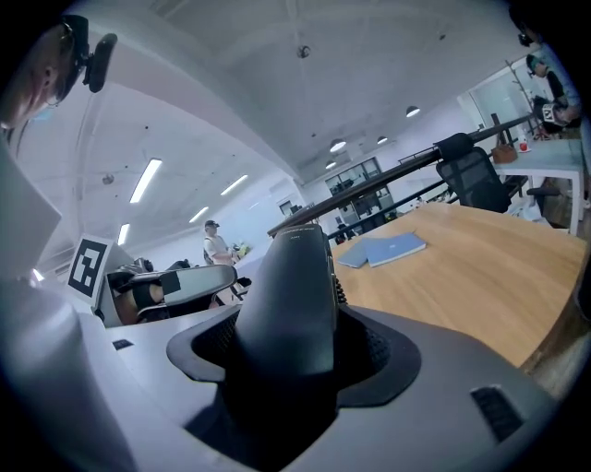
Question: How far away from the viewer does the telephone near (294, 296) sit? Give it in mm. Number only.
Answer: 91

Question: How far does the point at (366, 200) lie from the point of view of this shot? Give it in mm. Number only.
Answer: 6321

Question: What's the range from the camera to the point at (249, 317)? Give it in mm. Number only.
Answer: 83

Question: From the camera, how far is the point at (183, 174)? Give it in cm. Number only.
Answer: 310.8

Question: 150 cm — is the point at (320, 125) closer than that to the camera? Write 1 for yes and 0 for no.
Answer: 0

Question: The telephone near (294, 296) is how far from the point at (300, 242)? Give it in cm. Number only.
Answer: 5.0

